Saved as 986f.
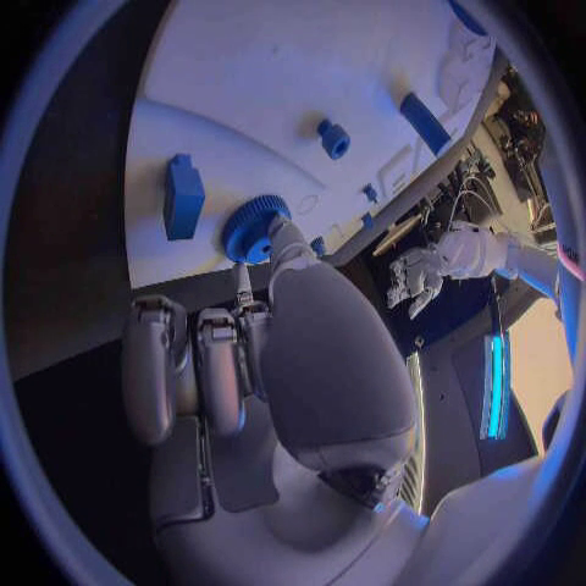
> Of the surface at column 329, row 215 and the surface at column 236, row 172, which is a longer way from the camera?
the surface at column 329, row 215
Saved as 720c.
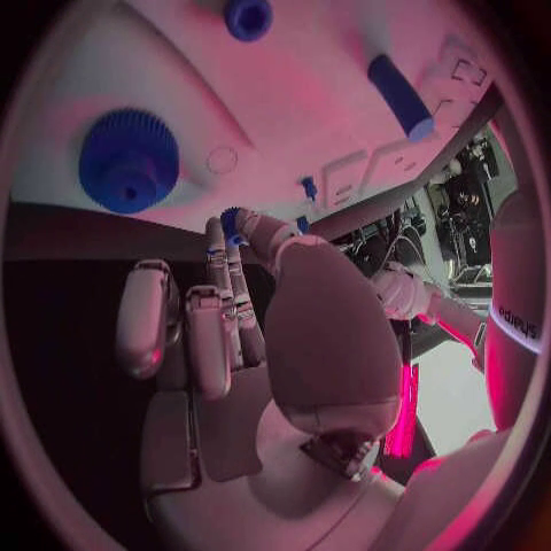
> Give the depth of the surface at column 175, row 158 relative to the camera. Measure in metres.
0.068 meters
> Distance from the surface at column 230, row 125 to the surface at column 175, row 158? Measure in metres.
0.037 meters
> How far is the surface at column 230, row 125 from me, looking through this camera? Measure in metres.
0.076 meters
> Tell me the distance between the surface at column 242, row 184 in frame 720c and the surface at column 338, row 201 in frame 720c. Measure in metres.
0.166 meters
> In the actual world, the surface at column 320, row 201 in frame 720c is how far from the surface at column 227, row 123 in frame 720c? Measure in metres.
0.190 meters
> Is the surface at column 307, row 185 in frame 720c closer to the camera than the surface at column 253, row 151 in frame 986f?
no
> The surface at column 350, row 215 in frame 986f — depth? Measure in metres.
0.245 meters
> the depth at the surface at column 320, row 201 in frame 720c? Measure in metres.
0.230 meters
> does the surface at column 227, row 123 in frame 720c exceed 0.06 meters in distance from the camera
yes
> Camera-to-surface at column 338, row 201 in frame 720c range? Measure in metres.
0.228 meters
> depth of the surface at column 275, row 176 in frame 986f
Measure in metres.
0.100 meters
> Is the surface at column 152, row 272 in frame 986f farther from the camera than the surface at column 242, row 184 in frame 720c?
no
